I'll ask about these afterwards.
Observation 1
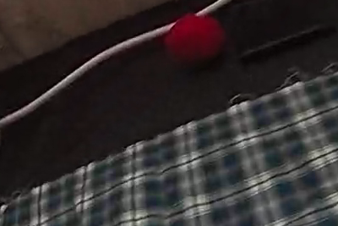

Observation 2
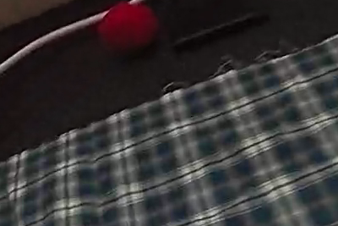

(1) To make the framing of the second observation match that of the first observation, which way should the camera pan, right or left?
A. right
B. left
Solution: B.
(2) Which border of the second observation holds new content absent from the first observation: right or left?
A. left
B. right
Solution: B.
